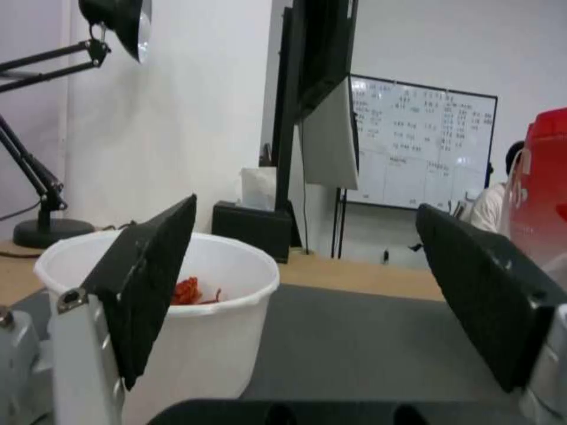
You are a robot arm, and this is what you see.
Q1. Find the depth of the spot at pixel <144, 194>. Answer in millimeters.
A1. About 822 mm.

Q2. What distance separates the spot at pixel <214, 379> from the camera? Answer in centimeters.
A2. About 25 cm from the camera.

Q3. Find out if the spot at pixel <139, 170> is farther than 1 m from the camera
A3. No

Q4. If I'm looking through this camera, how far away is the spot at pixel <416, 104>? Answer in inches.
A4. 115 in from the camera.

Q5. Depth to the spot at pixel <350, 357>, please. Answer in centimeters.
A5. 38 cm or so.

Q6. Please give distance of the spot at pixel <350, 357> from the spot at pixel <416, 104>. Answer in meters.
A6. Around 2.99 m, point to point.

